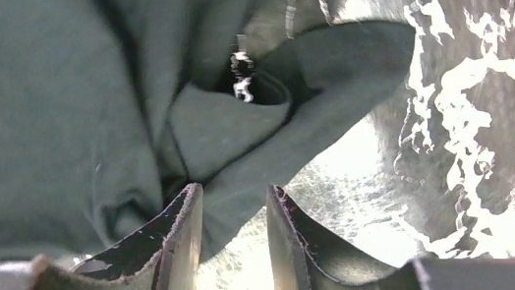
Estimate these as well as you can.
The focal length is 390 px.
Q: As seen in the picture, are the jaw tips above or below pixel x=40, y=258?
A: above
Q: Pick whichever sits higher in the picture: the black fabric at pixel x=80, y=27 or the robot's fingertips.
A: the black fabric at pixel x=80, y=27
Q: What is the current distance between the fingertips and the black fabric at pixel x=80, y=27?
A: approx. 160 mm
